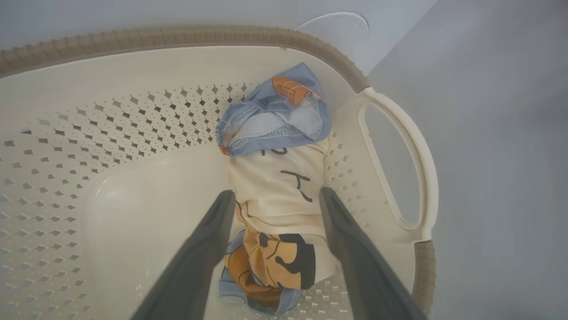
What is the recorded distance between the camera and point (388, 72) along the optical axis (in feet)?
1.200

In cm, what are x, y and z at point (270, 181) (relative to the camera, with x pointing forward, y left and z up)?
(20.2, 1.2, -2.2)

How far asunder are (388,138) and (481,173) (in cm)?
16.6

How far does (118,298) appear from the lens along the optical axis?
0.196 meters

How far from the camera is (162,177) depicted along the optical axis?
0.250 meters

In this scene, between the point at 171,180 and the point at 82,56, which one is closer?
the point at 82,56

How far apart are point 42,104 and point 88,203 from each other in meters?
0.098

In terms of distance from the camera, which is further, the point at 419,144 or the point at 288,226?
the point at 288,226

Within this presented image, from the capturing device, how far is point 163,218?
9.86 inches

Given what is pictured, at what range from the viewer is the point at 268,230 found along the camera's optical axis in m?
0.198

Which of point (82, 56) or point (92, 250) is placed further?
point (92, 250)

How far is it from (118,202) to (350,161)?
24.2cm

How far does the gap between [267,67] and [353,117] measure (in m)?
0.087

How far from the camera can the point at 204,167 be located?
0.874 feet

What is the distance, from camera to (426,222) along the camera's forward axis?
14.9 cm

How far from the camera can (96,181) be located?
20.2 centimetres

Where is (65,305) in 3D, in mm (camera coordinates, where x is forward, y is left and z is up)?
(152, 162, -109)
